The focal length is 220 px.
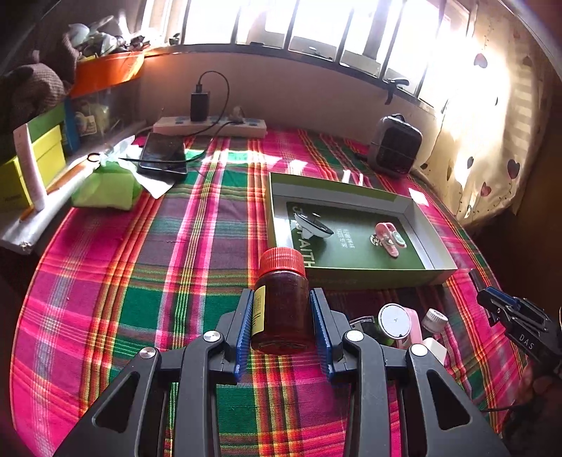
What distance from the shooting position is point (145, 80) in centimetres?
38.9

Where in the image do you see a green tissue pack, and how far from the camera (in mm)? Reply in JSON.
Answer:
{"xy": [105, 188], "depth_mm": 187}

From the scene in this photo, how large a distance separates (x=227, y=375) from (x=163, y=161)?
28.7cm

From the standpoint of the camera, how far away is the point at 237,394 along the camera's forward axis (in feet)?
0.404

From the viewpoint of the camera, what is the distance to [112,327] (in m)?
0.129

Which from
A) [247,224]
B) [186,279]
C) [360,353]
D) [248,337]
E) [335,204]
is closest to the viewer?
[360,353]

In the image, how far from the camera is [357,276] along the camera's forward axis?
0.187m

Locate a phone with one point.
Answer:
(163,156)

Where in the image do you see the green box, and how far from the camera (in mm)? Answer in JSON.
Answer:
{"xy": [358, 191], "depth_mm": 295}

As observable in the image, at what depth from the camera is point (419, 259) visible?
0.857ft

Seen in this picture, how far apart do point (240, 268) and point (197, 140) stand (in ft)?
1.051

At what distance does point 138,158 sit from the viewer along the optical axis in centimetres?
24.8

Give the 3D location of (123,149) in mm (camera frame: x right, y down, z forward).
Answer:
(-230, -130, 235)

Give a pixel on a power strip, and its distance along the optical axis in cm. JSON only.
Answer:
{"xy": [210, 126], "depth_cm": 39.6}

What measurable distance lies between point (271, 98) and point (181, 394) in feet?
1.992

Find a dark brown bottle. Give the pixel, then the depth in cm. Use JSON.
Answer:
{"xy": [282, 309], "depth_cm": 9.6}

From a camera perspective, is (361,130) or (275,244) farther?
(361,130)

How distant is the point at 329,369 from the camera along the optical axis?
0.209 ft

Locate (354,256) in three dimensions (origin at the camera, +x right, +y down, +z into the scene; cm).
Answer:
(8.5, 2.0, 23.8)

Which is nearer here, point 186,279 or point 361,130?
point 186,279

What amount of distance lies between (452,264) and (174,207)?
0.367 m

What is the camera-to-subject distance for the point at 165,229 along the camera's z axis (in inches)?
8.43
